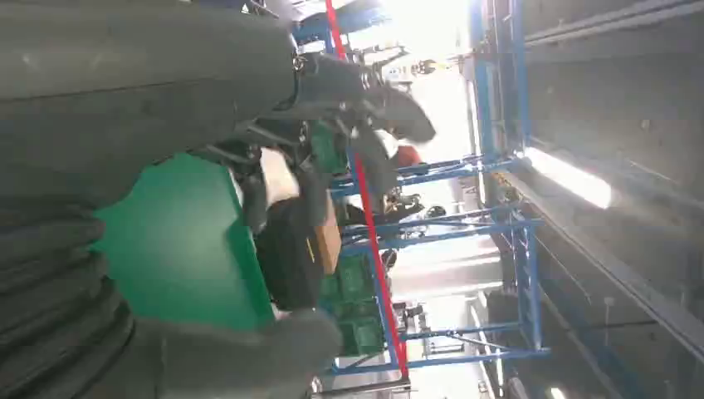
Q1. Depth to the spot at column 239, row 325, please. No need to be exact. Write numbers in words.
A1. sixty-eight centimetres

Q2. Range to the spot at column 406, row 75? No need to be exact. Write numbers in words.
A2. three hundred fifty-four centimetres

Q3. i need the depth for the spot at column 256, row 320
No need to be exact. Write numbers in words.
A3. seventy-seven centimetres

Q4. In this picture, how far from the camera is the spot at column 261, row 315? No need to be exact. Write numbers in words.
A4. seventy-eight centimetres

